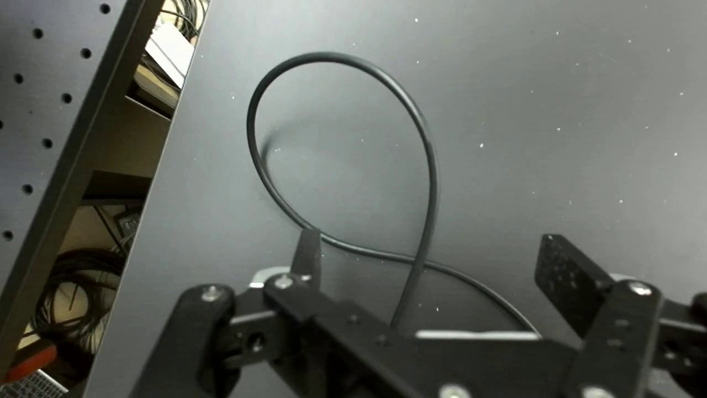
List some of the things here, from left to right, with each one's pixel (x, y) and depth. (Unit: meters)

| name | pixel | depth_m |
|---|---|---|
| red object | [28, 359] | 0.399 |
| perforated metal panel | [64, 66] | 0.247 |
| black cable | [72, 266] | 0.992 |

